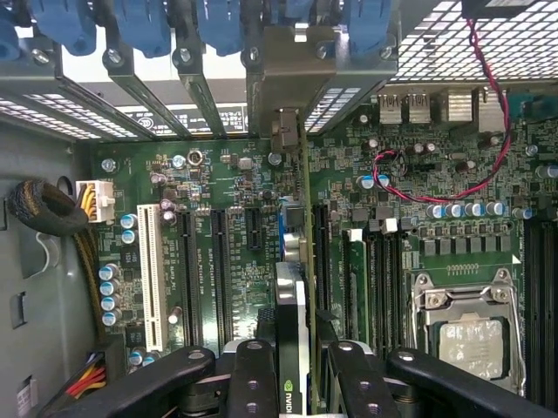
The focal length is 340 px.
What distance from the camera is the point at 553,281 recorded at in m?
0.229

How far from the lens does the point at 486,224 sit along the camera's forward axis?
22.4 cm

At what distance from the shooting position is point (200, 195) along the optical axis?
0.210 metres

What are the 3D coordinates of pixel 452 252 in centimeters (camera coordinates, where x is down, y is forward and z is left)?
(2.6, 22.1, -11.3)

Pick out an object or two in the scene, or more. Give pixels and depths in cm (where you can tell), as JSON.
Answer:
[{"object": "red cable", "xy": [503, 150]}, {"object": "green motherboard", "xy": [219, 182], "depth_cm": 21.1}, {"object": "gpu", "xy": [294, 305], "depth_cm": 12.3}]

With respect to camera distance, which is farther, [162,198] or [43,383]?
[162,198]

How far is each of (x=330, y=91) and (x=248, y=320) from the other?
15.0 cm

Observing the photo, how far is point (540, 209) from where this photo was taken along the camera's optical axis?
22.5 cm

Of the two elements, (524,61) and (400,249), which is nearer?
(524,61)

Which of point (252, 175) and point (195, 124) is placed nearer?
point (195, 124)

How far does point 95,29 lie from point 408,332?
226mm

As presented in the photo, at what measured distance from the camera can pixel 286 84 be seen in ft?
0.367

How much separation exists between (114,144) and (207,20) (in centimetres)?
14.1

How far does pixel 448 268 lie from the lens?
0.223 meters

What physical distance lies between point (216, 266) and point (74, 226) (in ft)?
0.269

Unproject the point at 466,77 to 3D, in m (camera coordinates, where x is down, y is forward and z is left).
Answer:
(-0.071, 0.177, -0.098)

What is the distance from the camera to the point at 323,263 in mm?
214

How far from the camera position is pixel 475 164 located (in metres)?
0.222
